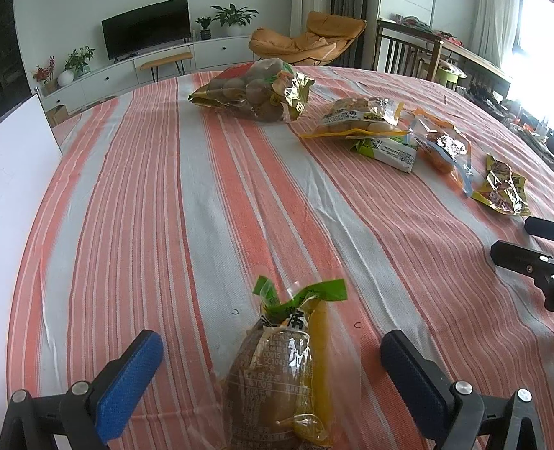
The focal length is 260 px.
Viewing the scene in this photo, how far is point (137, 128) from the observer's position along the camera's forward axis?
0.261 metres

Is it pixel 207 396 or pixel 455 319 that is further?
pixel 455 319

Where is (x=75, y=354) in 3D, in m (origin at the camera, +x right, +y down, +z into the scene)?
(-0.106, 0.063, 0.091)

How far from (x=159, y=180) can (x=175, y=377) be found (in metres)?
0.146

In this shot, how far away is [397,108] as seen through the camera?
251 millimetres

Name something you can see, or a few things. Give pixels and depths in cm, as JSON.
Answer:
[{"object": "counter", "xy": [150, 230], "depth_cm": 15.0}, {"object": "brown snack packet", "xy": [279, 393], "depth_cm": 6.9}]

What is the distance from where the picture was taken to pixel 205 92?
25.3cm

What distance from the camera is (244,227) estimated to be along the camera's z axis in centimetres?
15.1

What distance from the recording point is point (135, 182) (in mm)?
186

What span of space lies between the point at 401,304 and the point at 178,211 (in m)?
0.144

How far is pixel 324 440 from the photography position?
0.064 metres

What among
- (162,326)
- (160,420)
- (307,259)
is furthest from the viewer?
(307,259)

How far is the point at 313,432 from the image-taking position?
6.4 centimetres

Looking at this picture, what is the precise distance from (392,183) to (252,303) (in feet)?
0.473

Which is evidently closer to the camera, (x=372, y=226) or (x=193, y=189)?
(x=372, y=226)

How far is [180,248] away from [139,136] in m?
0.180

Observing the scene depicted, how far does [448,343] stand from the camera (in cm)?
10.2

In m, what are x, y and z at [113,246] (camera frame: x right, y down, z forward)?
(-0.104, 0.011, 0.141)
